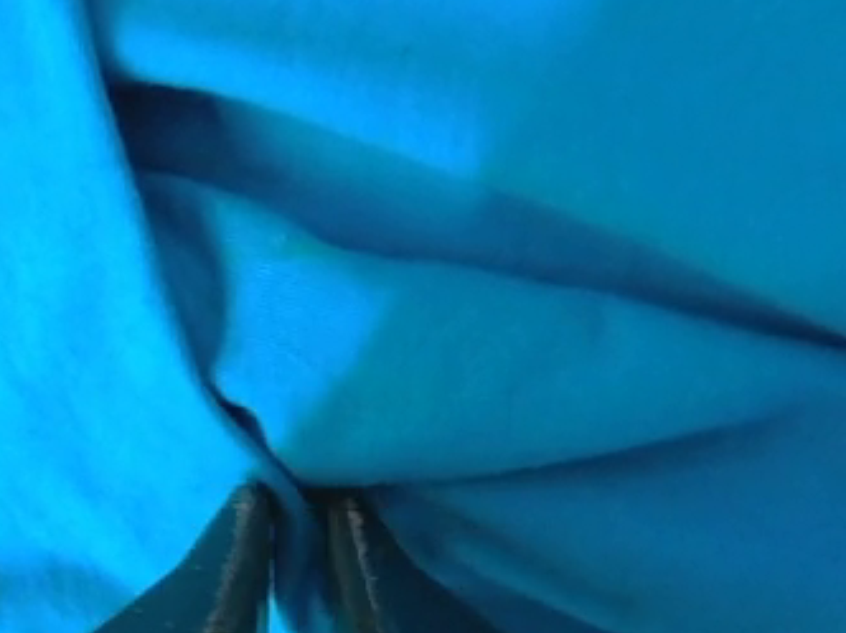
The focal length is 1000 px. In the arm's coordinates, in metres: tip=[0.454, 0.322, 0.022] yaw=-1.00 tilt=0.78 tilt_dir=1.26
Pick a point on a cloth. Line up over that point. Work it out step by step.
Cloth: at (633, 219)
Spot straight below the gripper: (295, 506)
Offset right in the image ~ 0.046 m
Offset up in the image ~ 0.046 m
Image right, in the arm's axes = (cos(yaw), sin(yaw)) = (cos(-1.00), sin(-1.00)) = (0.540, -0.841)
Image up, in the arm's axes = (-sin(yaw), cos(yaw)) = (0.841, 0.540)
Move = offset right * image right + offset up * image up = 0.046 * (0.540, -0.841) + 0.046 * (0.841, 0.540) = (0.064, -0.014) m
Target = tip + move = (0.454, 0.322) + (0.064, -0.014) = (0.518, 0.308) m
Length of the move = sqrt(0.064**2 + (-0.014)**2) = 0.066 m
Lined up already (within 0.02 m)? 0.066 >= 0.02, so no
